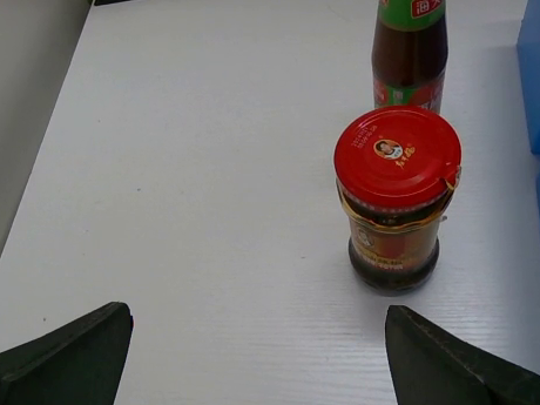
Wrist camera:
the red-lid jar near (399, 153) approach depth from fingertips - 116 millimeters
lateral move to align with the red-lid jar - right 72 millimeters
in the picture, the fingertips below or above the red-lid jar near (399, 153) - below
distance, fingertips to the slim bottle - 238 millimeters
